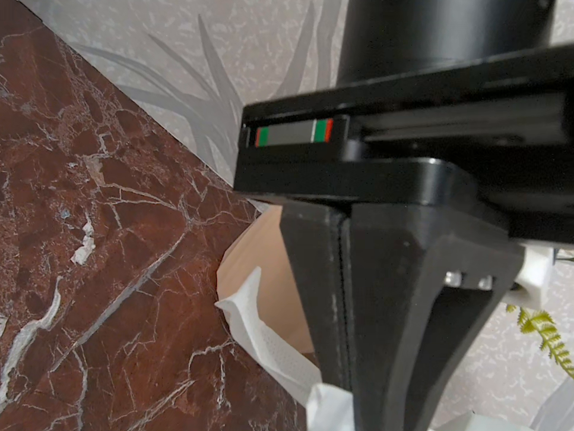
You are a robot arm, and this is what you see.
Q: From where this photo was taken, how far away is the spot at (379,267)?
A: 0.089 metres.
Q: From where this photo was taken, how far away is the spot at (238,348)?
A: 0.468 metres.
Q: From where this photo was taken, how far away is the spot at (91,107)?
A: 0.475 metres.
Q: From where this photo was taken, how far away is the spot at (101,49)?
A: 0.567 metres.
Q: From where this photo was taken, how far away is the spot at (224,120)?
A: 0.624 metres.
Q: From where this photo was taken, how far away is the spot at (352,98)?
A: 0.098 metres.
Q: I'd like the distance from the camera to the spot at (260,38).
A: 0.547 metres.
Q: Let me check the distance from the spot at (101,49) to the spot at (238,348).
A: 0.413 metres.
